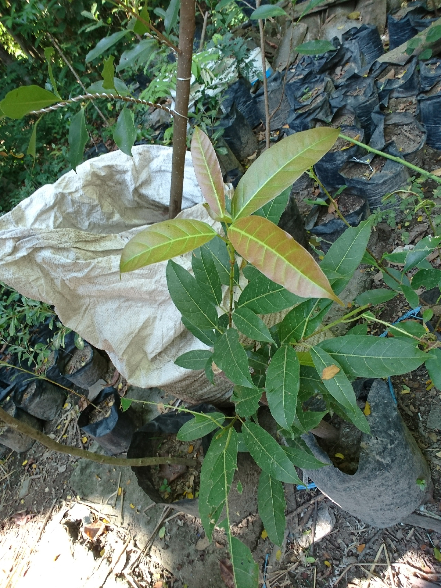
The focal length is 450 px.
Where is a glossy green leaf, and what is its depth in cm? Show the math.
Location: (280, 257)
Endpoints: (234, 222), (342, 303)
Size in pixels = √((342 - 234)² + (303 - 222)²) = 135 px
True size ≈ 14.0 cm
Distance = focal length × true size / size in pixels = 450 × 14.0 / 135 = 46.7 cm
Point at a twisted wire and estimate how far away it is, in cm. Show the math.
Location: (107, 97)
Endpoints: (31, 111), (186, 117)
Size in pixels = √((186 - 31)² + (117 - 111)²) = 155 px
True size ≈ 27.0 cm
Distance = focal length × true size / size in pixels = 450 × 27.0 / 155 = 78.4 cm
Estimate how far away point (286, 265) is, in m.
0.456
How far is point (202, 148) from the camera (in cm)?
58.9
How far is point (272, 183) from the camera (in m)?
0.527
